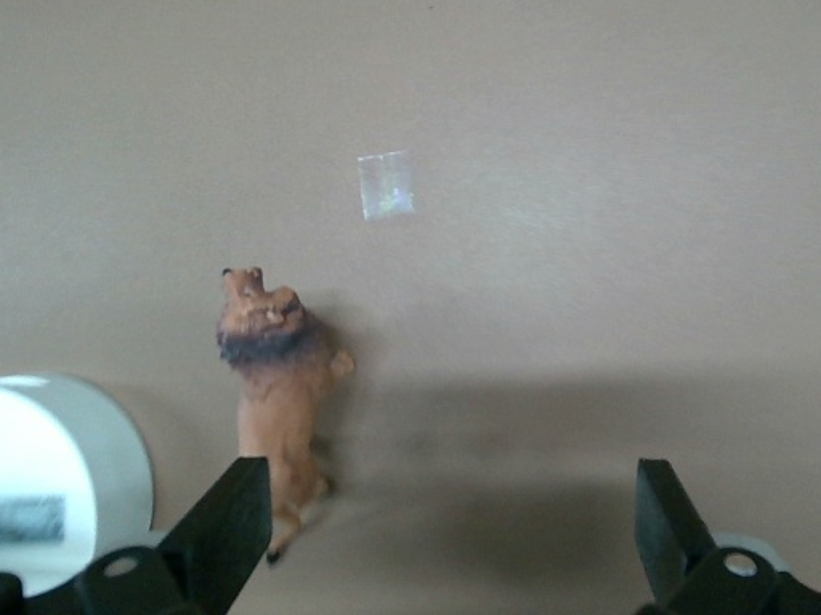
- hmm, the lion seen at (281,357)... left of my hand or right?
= left
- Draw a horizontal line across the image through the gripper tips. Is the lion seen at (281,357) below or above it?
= Above
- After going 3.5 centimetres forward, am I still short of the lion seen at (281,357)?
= Yes
